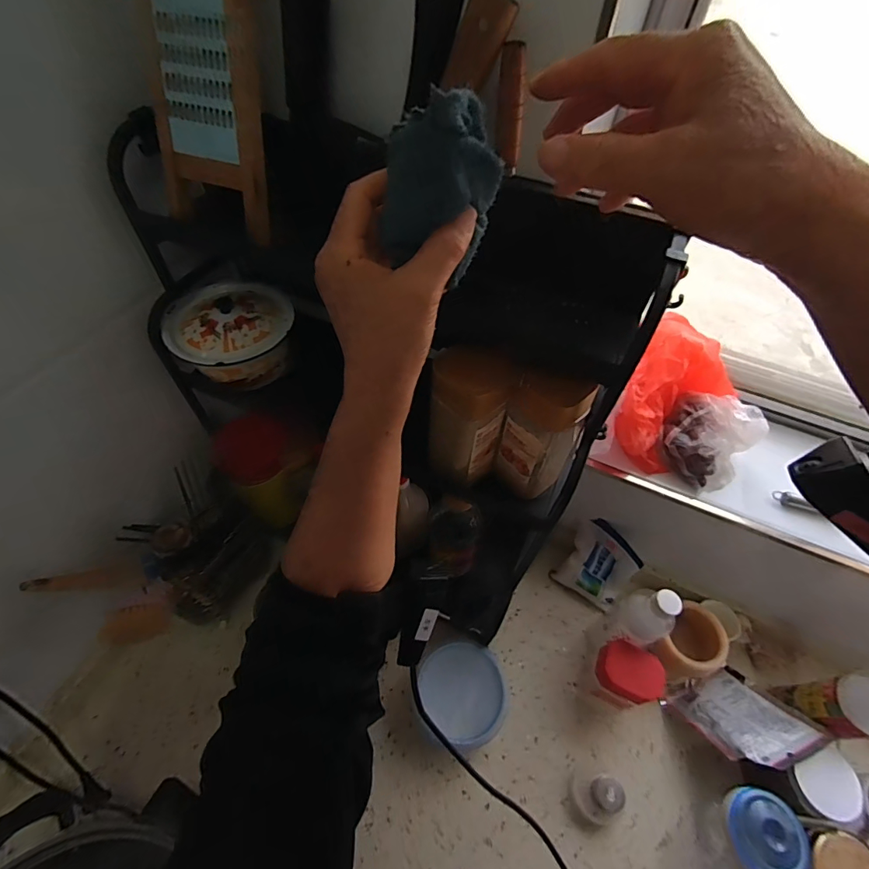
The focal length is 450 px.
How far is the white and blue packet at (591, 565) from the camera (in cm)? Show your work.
Endpoints: (606, 521), (564, 588)
Physical size ≈ 13.4 cm
Apparent size = √((606 - 564)² + (588 - 521)²) = 79 px
Distance from the camera = focal length · physical size / apparent size = 450 · 13.4 / 79 = 76.3 cm
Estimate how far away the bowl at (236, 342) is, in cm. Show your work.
Endpoints: (160, 325), (293, 325)
Physical size ≈ 16.6 cm
Apparent size = 293 - 160 = 133 px
Distance from the camera = focal length · physical size / apparent size = 450 · 16.6 / 133 = 56.2 cm
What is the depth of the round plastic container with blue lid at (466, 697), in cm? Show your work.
Endpoints: (461, 640), (461, 753)
Physical size ≈ 16.6 cm
Apparent size = 753 - 640 = 113 px
Distance from the camera = focal length · physical size / apparent size = 450 · 16.6 / 113 = 66.1 cm
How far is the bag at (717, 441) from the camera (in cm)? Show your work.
Endpoints: (739, 399), (679, 478)
Physical size ≈ 13.9 cm
Apparent size = √((739 - 679)² + (478 - 399)²) = 99 px
Distance from the camera = focal length · physical size / apparent size = 450 · 13.9 / 99 = 63.2 cm
